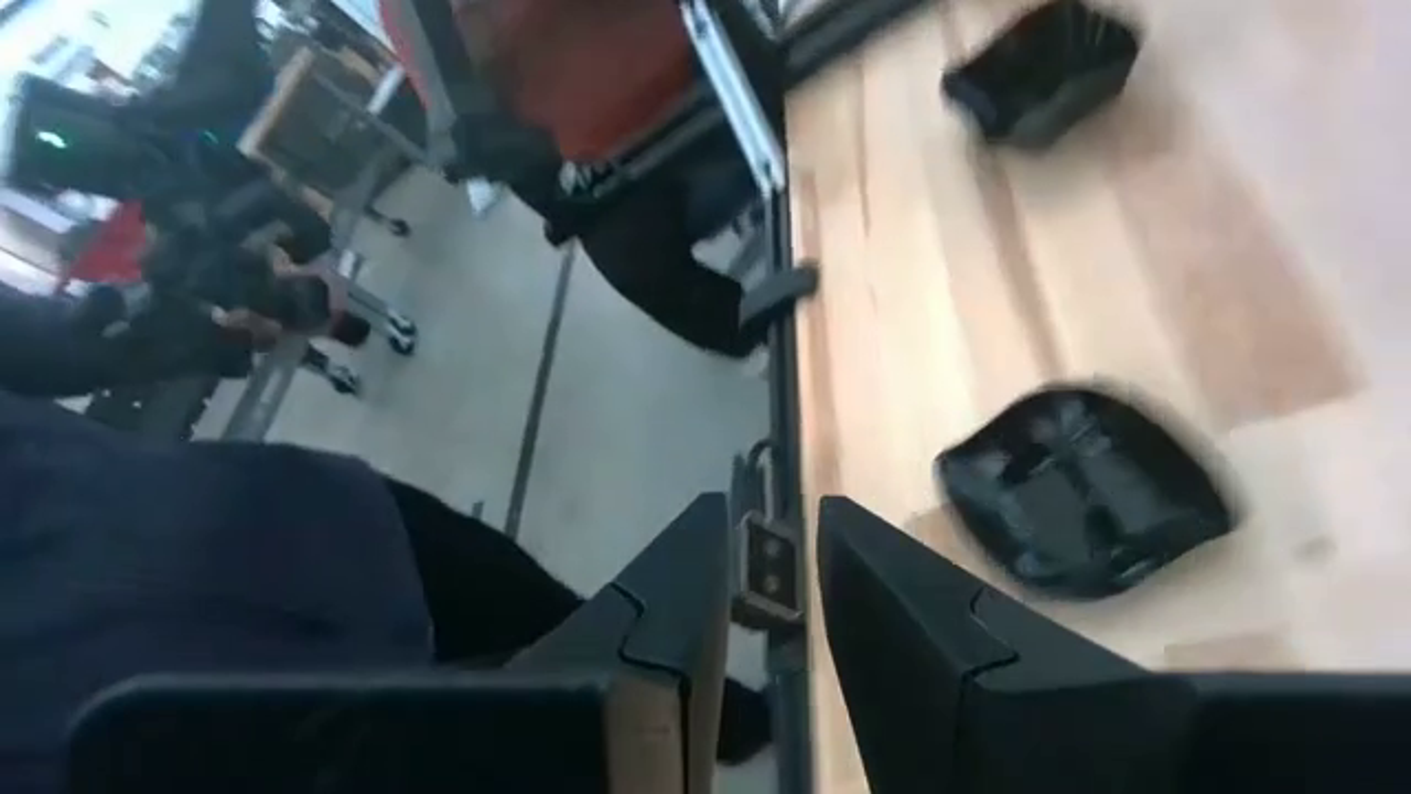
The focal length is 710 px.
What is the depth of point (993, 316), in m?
0.391
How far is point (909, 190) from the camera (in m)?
0.489
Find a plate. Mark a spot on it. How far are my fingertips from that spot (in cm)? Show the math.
Where the fingertips would meet: pixel (773, 522), depth ≈ 10.9 cm
Plate: pixel (1081, 490), depth ≈ 28.3 cm
Forward = object depth - fingertip depth = 28.3 - 10.9 = 17.4 cm
Right of the fingertips ≈ 14.1 cm
Down from the fingertips ≈ 1.7 cm
Distance = √(forward² + right² + down²) = √(17.4² + 14.1² + 1.7²) = 22.5 cm
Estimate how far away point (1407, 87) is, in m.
0.298
